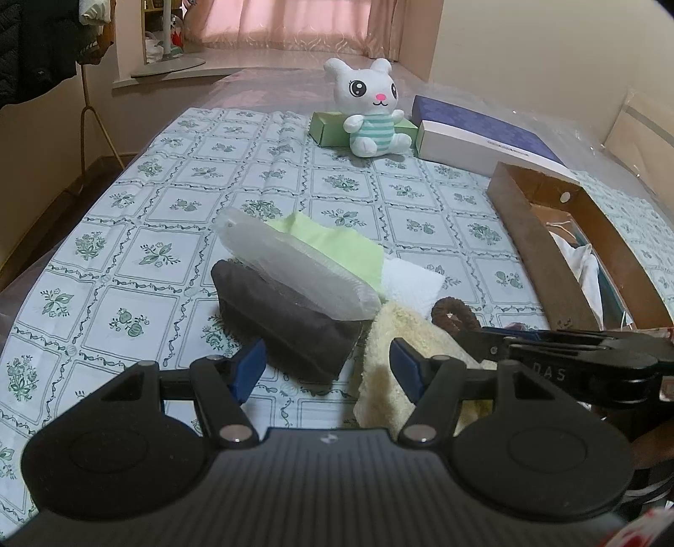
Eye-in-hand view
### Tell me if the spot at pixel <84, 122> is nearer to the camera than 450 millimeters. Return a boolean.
False

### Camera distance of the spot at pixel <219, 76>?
1128 millimeters

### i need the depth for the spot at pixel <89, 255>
279 millimeters

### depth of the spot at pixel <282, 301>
211 millimeters

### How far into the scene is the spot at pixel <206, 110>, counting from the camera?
594 millimeters

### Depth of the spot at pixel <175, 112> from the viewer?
1219 millimeters

